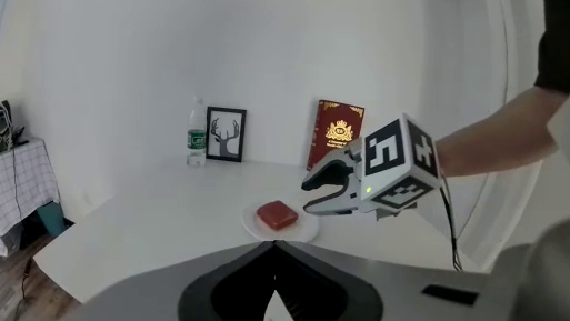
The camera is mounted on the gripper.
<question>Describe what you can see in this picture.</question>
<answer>A person's arm holds a gripper device covered in black-and-white markers near a reddish block on a white plate, with a bottle, a framed deer picture and a dark red book-like item with a gold emblem behind it on a white table.</answer>
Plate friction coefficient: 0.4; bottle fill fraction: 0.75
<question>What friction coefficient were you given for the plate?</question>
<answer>The plate's friction coefficient is given as 0.4.</answer>
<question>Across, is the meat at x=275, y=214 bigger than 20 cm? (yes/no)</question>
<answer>no</answer>
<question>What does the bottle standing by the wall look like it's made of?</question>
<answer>It looks like it's made of clear plastic.</answer>
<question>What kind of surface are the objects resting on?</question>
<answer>A plain white tabletop</answer>
